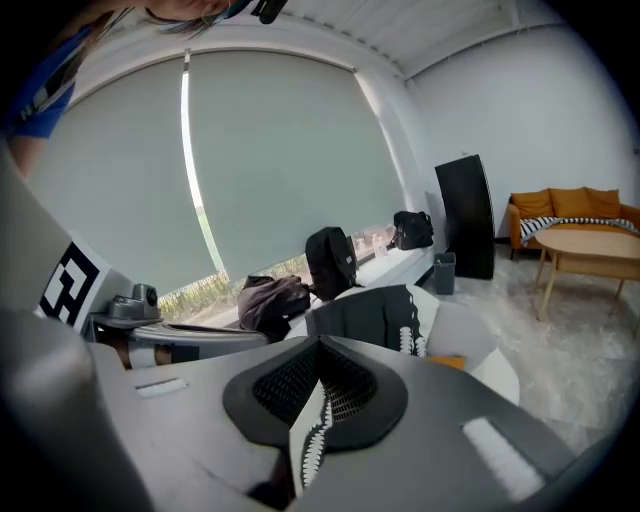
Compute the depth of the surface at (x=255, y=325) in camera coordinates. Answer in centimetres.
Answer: About 59.5 centimetres.
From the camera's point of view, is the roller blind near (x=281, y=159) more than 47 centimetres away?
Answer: Yes.
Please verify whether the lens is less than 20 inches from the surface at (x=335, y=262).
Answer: No.
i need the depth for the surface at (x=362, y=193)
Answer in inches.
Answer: About 43.8 inches.
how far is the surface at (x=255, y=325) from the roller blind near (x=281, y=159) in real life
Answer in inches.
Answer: About 35.6 inches.
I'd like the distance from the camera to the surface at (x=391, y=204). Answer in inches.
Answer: About 51.3 inches.
